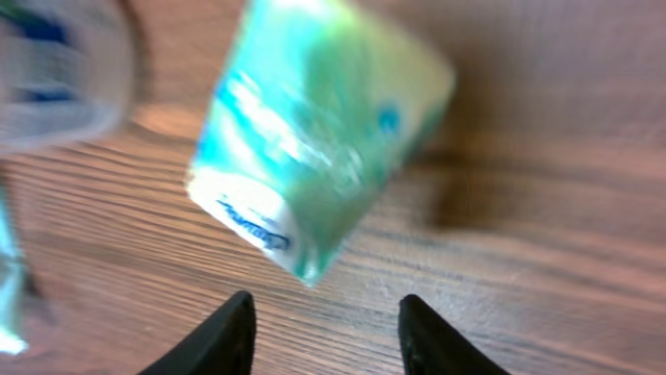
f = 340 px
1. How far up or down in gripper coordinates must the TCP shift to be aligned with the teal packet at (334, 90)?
Up: 2.3 in.
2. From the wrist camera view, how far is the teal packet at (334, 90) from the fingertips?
Approximately 2.3 in.
